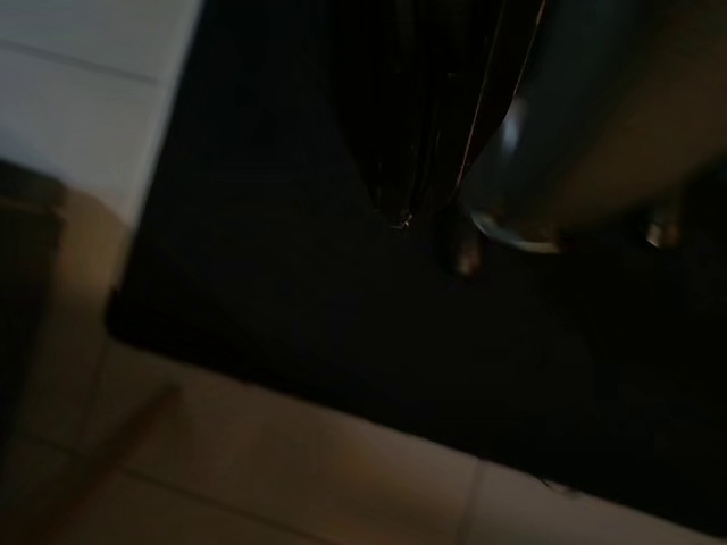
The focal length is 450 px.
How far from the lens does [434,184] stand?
0.09 meters

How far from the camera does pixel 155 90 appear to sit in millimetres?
630

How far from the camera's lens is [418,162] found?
82 mm

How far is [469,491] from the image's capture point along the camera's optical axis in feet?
1.96

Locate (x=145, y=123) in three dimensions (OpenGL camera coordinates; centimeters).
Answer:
(-30.7, 22.1, -62.8)

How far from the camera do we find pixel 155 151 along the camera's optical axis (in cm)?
62.5

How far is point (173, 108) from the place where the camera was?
626mm

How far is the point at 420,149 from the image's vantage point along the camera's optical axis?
79 millimetres

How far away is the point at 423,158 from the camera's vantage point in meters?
0.08

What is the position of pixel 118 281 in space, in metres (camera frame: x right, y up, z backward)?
(-0.343, -0.001, -0.625)

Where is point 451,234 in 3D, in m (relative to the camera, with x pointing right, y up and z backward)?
(0.116, 0.061, -0.599)

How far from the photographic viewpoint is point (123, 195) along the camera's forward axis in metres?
0.62
